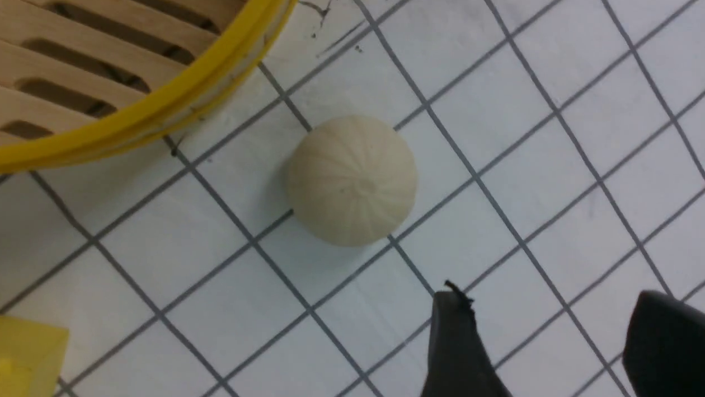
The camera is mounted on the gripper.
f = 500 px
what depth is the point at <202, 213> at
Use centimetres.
Around 21.0 centimetres.
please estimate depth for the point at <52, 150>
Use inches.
That's 5.4 inches.
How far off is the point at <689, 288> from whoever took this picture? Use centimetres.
About 25.3 centimetres.
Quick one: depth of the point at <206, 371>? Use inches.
I'd say 8.5 inches.
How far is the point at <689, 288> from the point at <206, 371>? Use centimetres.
roughly 23.6 centimetres
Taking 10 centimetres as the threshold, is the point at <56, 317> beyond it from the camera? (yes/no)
yes
